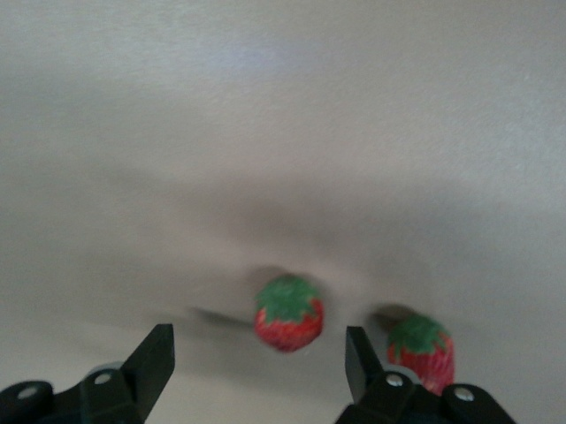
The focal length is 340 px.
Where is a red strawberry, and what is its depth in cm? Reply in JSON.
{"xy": [289, 314], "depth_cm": 14.4}
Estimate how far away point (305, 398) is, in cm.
18.6
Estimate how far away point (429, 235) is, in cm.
16.2
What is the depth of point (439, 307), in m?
0.17
